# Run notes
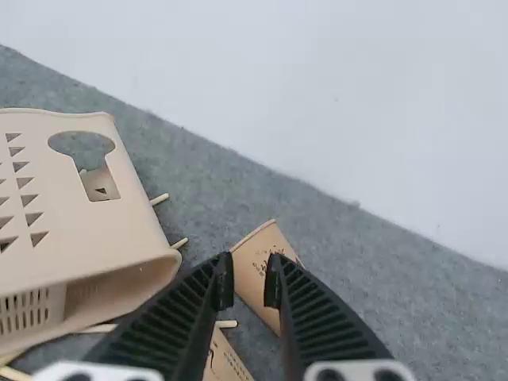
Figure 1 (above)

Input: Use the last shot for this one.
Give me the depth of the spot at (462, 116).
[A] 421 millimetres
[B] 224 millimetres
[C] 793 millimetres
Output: [A] 421 millimetres
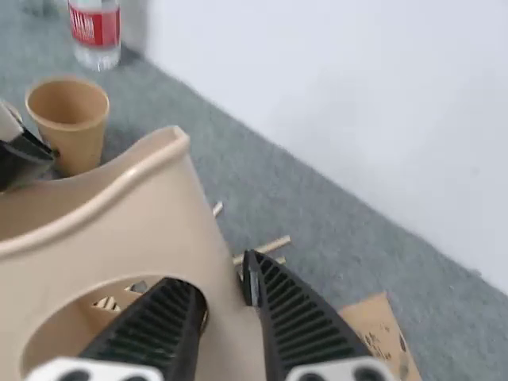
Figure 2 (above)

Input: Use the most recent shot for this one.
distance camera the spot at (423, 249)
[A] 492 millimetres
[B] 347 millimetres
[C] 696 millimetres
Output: [A] 492 millimetres
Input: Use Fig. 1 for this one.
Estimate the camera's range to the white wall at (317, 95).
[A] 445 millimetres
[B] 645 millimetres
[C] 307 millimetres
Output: [A] 445 millimetres
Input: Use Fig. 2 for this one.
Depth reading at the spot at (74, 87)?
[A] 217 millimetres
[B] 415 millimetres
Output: [B] 415 millimetres
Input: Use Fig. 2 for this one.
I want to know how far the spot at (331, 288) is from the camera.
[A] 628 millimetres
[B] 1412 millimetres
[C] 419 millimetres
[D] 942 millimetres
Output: [C] 419 millimetres
